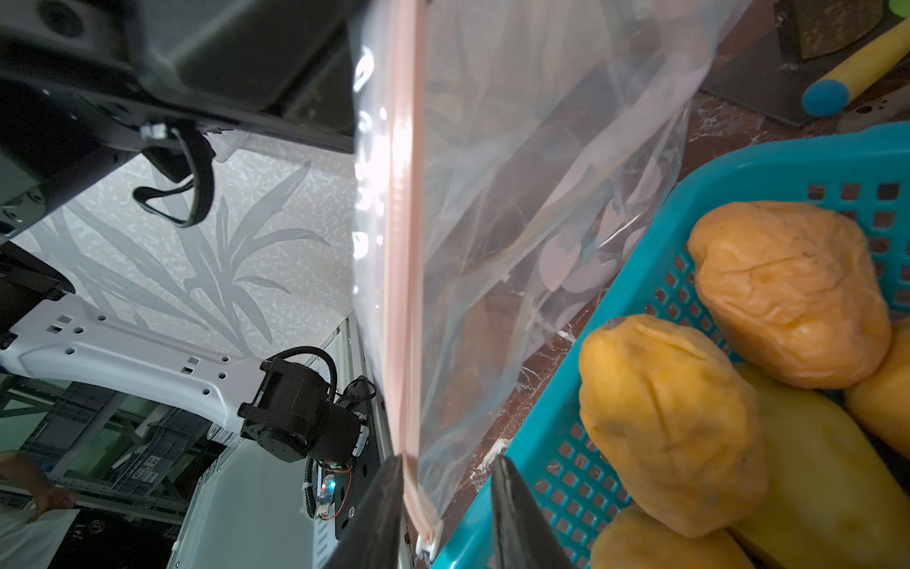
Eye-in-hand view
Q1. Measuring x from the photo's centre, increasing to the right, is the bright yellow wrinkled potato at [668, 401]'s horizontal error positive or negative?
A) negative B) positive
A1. B

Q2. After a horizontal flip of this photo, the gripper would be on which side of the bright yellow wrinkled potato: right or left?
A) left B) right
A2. B

